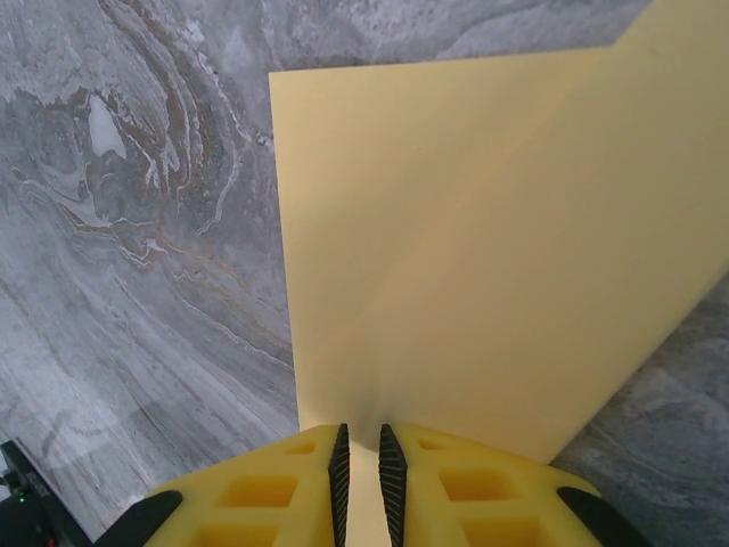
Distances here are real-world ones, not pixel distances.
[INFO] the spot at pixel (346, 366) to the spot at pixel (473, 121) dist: 5.6 cm.
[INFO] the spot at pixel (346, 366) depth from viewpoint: 9.5 cm.
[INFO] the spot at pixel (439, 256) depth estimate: 7.3 cm.
